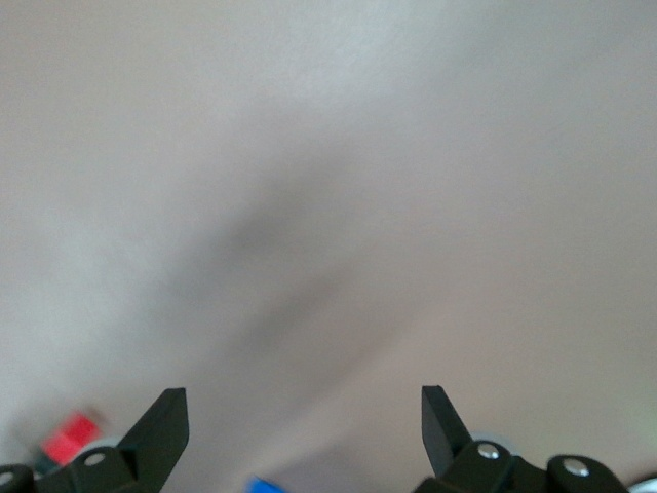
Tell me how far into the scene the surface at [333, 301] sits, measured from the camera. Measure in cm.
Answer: 45.5
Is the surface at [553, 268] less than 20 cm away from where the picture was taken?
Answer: No.
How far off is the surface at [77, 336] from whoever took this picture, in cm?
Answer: 46.2
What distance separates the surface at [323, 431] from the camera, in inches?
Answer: 20.5
